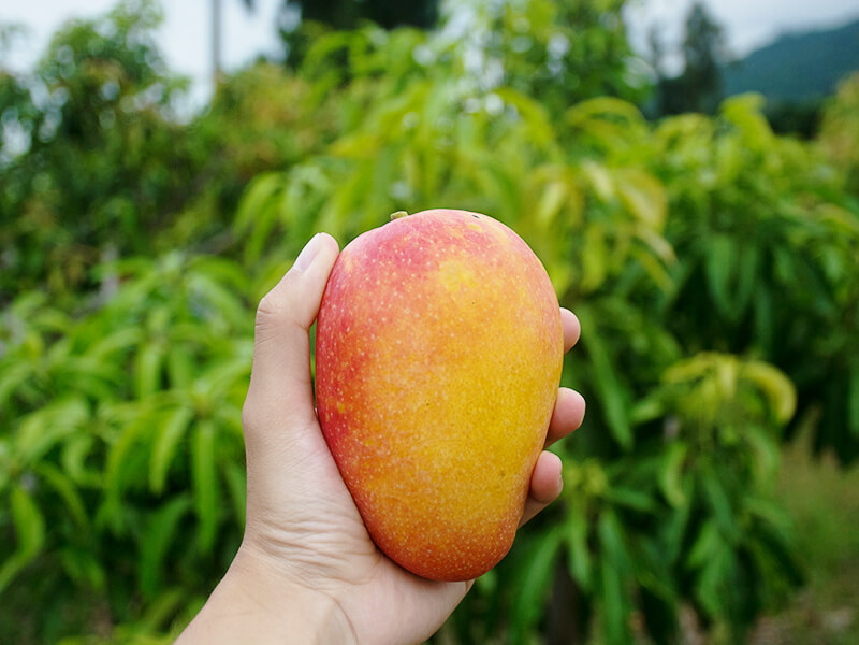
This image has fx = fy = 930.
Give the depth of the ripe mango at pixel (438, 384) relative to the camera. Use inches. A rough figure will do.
About 12 inches from the camera.
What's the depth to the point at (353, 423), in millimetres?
312 millimetres from the camera.
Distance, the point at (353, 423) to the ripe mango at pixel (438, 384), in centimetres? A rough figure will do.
Somewhere around 3 centimetres.
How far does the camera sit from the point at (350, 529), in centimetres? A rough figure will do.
Around 33 centimetres.
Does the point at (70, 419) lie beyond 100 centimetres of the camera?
no
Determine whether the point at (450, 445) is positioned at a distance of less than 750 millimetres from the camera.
yes
